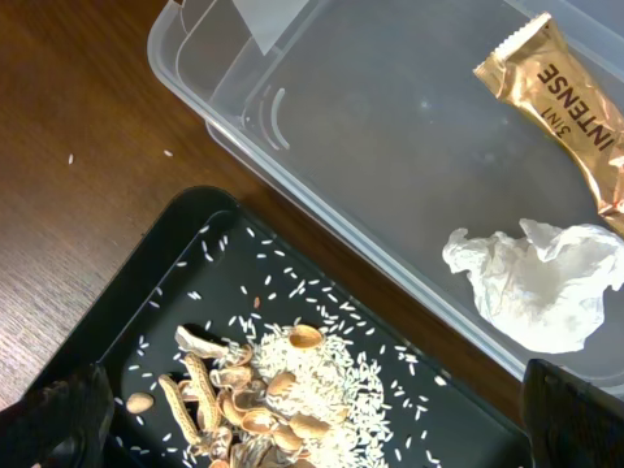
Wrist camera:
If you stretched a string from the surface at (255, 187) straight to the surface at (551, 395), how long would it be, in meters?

0.221

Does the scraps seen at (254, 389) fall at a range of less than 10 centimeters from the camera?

Nope

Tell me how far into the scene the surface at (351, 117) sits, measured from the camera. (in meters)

0.269

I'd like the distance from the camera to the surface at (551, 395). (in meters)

0.083

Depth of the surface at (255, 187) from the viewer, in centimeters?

27.7

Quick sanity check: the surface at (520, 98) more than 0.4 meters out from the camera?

Nope

